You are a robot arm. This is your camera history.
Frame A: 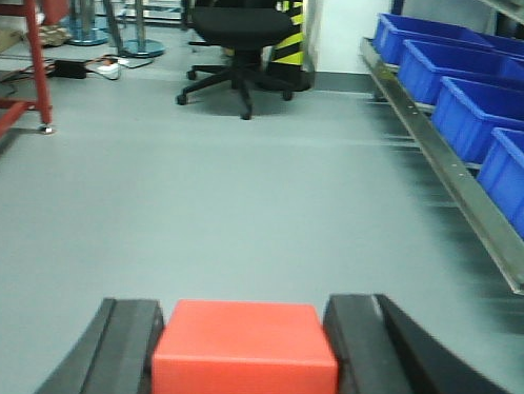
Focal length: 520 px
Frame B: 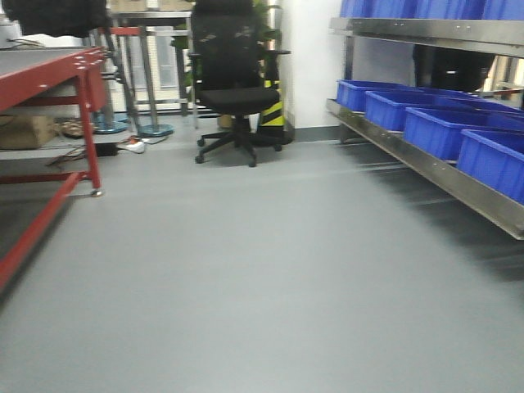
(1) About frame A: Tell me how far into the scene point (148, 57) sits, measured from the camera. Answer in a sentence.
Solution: The estimated depth of point (148, 57) from the camera is 336 centimeters.
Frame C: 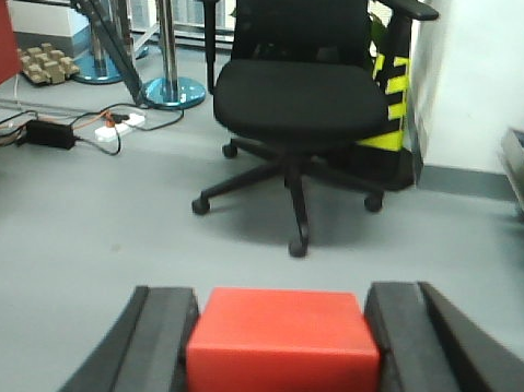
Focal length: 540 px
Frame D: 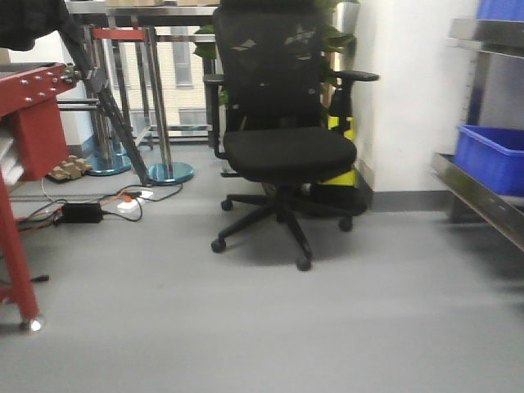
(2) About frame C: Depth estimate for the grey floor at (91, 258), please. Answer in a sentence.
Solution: The range from the camera to the grey floor at (91, 258) is 160 centimeters.
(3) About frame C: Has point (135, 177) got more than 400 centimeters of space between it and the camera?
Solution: No.
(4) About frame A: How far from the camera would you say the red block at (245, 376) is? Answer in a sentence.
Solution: Along the camera's viewing axis, the red block at (245, 376) is 9 centimeters out.
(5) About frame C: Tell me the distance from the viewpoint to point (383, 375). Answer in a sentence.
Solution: The scene depth at point (383, 375) is 9 centimeters.
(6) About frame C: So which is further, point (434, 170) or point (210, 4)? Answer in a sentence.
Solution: Given point (434, 170) and point (210, 4), the farther one from the lens is point (434, 170).
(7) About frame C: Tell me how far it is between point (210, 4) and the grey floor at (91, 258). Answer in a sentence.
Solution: The distance separating point (210, 4) and the grey floor at (91, 258) is roughly 80 centimeters.
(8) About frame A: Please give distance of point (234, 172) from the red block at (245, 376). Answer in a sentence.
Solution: distance from point (234, 172) to the red block at (245, 376) is roughly 210 centimeters
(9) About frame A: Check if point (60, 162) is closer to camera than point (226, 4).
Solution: Yes.
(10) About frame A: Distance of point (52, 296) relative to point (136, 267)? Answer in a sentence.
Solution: From point (136, 267) to point (52, 296) it is 26 centimeters.
